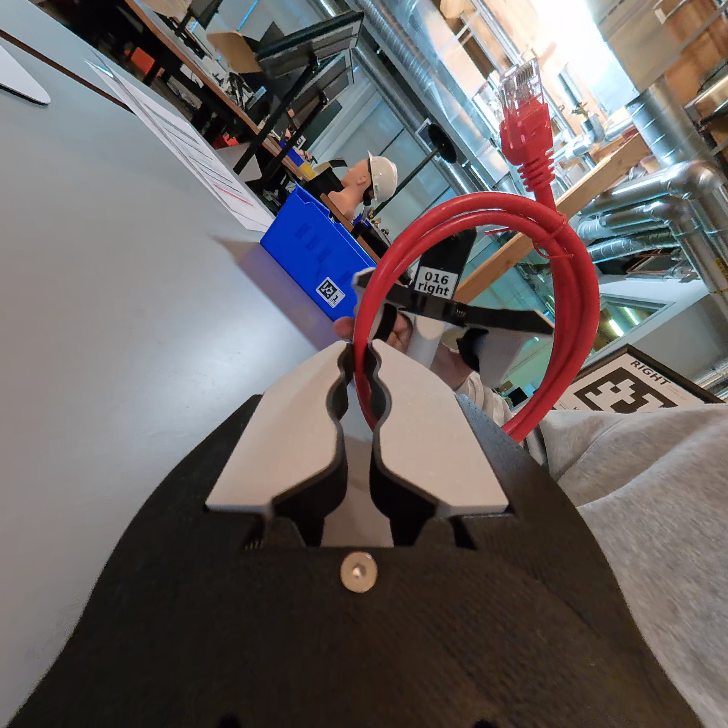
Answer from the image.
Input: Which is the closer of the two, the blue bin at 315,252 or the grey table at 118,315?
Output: the grey table
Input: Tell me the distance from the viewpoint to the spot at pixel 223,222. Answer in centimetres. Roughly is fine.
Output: 41 cm
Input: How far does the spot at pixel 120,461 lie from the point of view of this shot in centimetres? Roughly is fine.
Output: 13 cm
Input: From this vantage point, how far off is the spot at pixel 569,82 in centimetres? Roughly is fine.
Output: 227 cm
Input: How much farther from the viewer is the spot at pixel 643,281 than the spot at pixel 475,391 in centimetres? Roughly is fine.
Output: 292 cm
